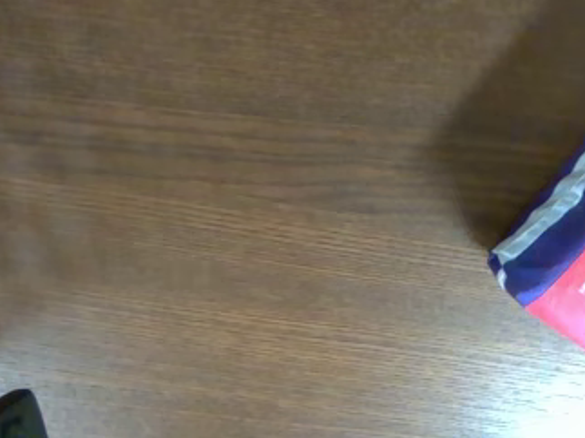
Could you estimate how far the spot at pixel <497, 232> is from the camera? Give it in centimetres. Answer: 26.0 cm.
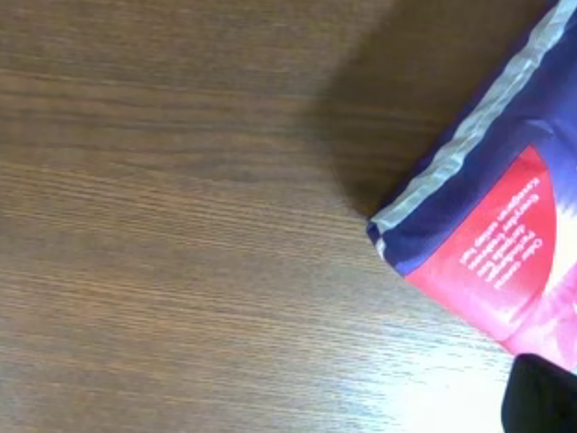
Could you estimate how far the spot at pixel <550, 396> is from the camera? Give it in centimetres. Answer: 9.0 cm.
